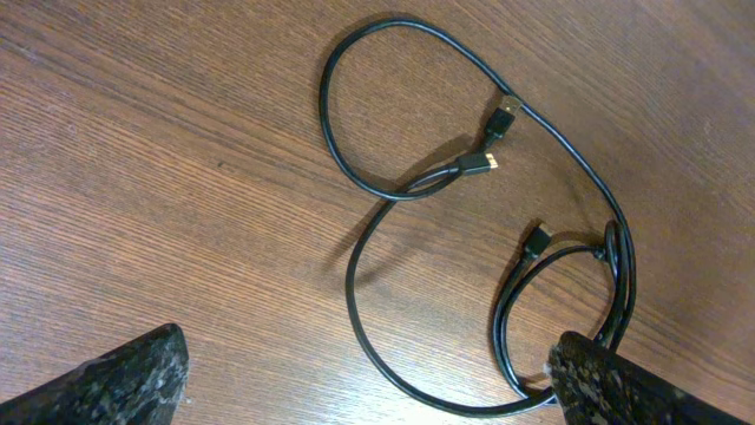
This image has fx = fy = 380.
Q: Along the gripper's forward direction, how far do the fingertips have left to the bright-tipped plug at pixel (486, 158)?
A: About 20.0 cm
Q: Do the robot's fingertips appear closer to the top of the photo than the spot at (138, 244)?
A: No
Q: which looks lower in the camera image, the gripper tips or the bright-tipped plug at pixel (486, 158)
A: The gripper tips
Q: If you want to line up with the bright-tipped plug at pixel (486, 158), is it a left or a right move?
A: Right
